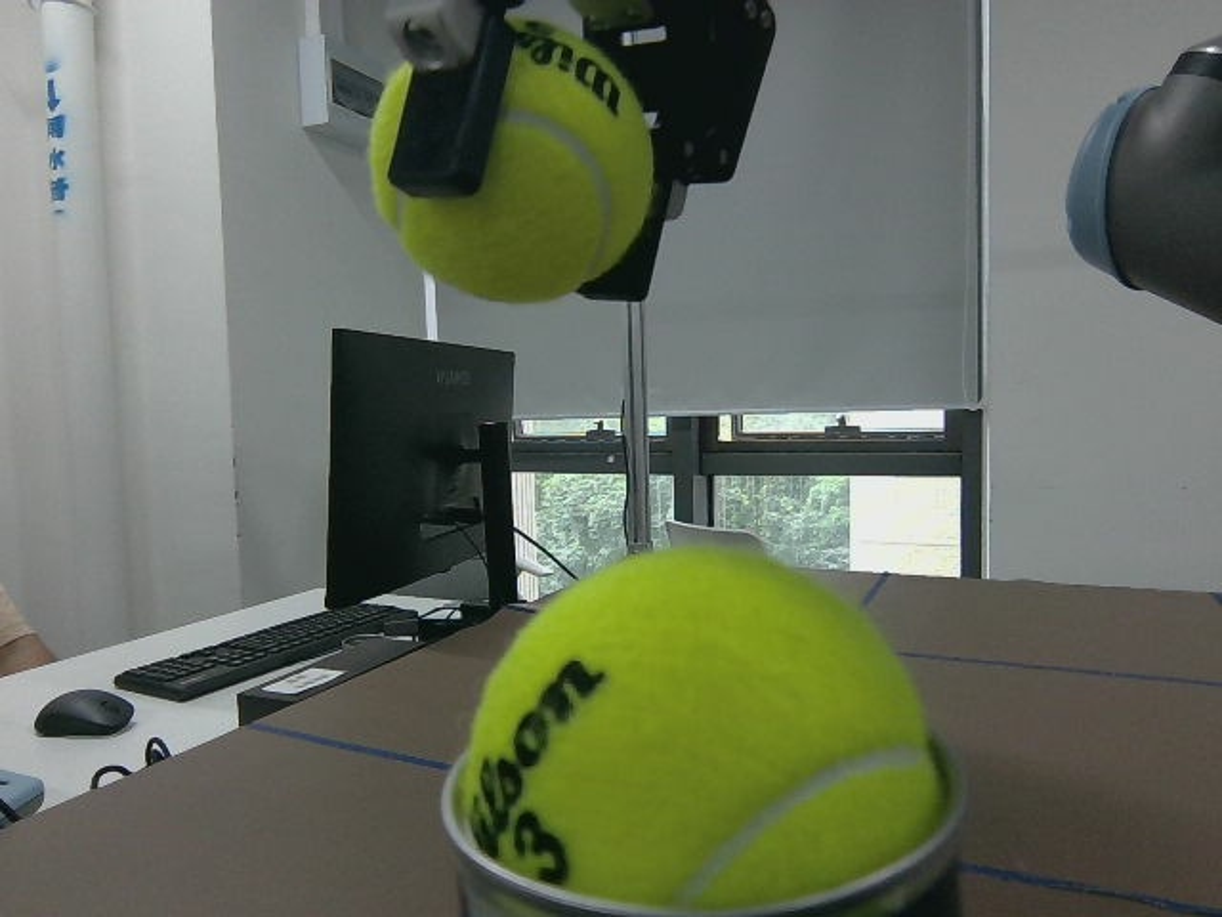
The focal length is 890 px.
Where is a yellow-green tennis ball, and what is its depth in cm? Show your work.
Position in the image: (558, 209)
Edges: (386, 220), (643, 115)
Apparent size = √((643 - 386)² + (220 - 115)²) = 278 px
Actual size ≈ 6.4 cm
Depth = focal length × actual size / apparent size = 890 × 6.4 / 278 = 20.5 cm
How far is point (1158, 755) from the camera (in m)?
0.635
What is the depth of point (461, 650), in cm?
93.4
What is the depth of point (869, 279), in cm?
244.5
